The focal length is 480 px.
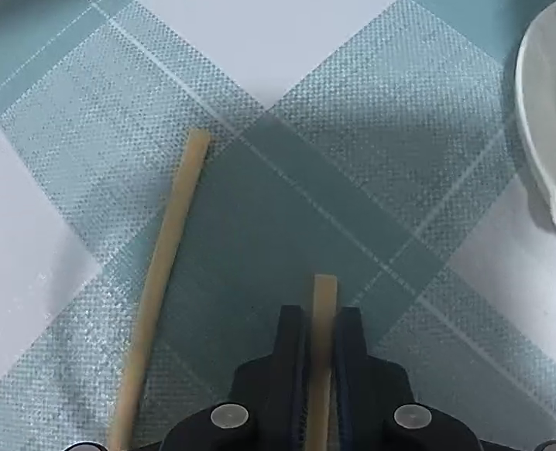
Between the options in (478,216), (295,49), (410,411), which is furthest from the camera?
(295,49)

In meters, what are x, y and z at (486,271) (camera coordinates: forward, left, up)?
(0.128, -0.060, -0.014)

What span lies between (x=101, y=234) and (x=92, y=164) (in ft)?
0.08

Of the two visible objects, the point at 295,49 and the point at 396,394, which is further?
the point at 295,49

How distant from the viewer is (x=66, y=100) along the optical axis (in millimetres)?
153

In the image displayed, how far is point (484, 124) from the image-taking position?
0.14 m

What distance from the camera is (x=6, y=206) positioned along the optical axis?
143 mm

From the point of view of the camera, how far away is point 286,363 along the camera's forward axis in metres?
0.10

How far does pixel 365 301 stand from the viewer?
12.8 centimetres

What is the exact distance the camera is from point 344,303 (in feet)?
0.42

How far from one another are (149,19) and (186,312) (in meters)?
0.11

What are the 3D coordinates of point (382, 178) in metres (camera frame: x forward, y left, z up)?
(0.138, -0.031, 0.014)

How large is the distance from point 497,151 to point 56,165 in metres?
0.14

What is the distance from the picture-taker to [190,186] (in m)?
0.14

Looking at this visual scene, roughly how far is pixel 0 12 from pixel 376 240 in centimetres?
18.3

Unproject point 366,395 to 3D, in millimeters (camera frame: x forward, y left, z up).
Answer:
(88, -17, -33)

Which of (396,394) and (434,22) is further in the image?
(434,22)

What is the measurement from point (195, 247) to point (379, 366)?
0.06m

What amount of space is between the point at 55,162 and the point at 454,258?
0.423 ft

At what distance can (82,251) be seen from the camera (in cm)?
13.7

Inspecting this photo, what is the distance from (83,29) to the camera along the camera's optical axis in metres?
0.16

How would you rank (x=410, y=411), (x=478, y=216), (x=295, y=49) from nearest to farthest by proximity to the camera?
(x=410, y=411)
(x=478, y=216)
(x=295, y=49)

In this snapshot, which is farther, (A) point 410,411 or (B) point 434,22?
(B) point 434,22
